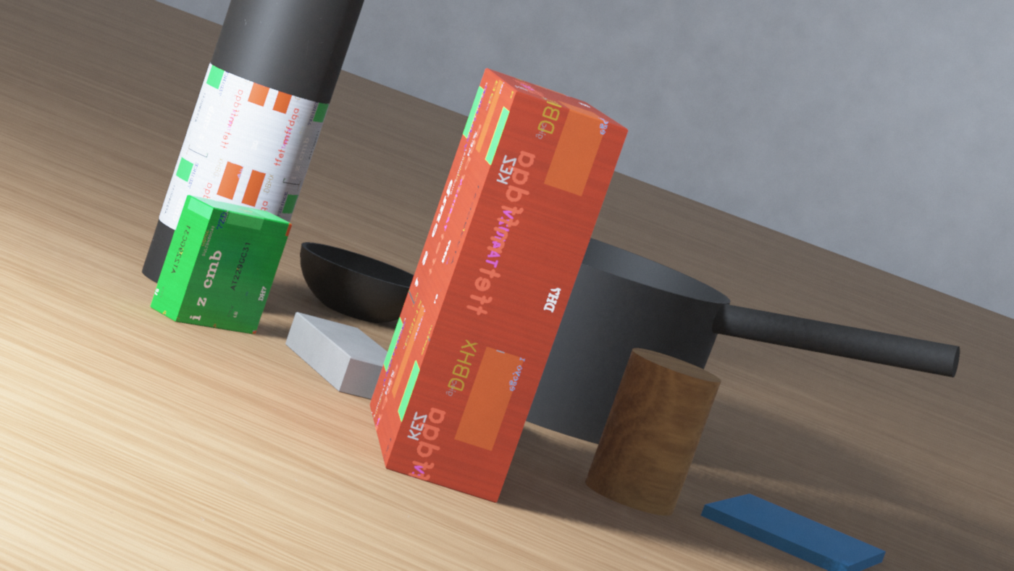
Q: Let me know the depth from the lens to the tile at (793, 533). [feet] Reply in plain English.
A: Looking through the camera, the tile at (793, 533) is about 5.0 feet away.
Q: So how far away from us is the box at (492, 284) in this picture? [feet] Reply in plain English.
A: The box at (492, 284) is at a depth of 4.3 feet.
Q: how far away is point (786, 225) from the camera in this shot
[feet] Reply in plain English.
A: Relative to the camera, point (786, 225) sits at a depth of 14.3 feet.
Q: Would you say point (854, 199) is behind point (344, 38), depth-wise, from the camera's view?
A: yes
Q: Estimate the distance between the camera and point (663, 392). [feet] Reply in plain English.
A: The camera's distance to point (663, 392) comes out to 4.8 feet.
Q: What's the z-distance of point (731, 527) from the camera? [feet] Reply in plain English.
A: The distance from the camera to point (731, 527) is 4.9 feet.
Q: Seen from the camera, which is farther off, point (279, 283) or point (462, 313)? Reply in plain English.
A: Ranking point (279, 283) and point (462, 313) by depth, the farther comes out as point (279, 283).
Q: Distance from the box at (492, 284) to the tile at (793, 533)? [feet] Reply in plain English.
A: The Euclidean distance from the tile at (793, 533) to the box at (492, 284) measures 1.0 feet.
